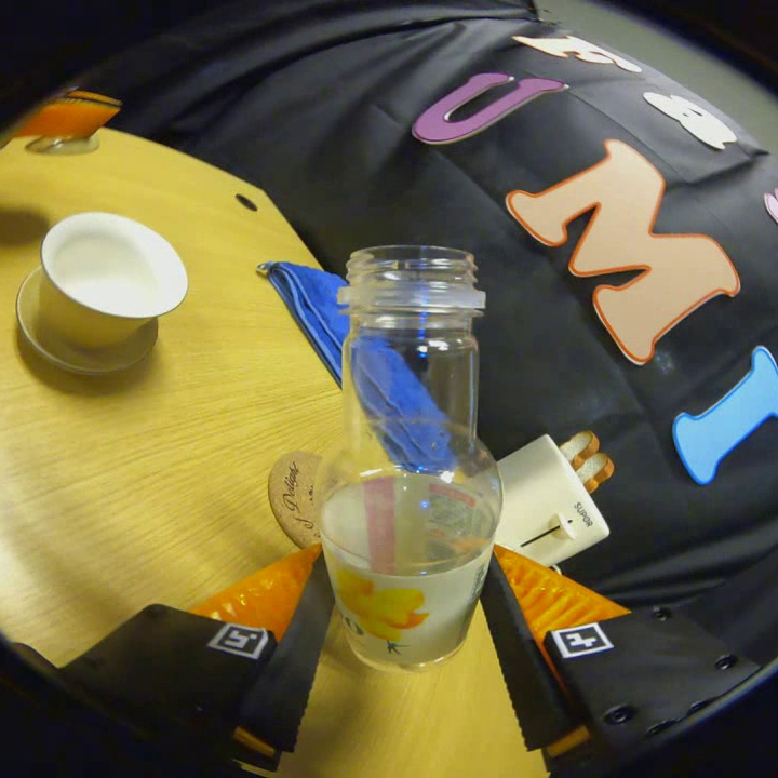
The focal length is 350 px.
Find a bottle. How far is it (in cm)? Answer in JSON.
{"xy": [408, 487], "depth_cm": 9.2}
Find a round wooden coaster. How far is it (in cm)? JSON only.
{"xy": [294, 471], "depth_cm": 22.7}
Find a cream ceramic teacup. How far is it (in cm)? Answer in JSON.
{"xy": [139, 273], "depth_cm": 15.1}
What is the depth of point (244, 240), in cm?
45.6
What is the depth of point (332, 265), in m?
0.630
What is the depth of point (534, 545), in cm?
33.5
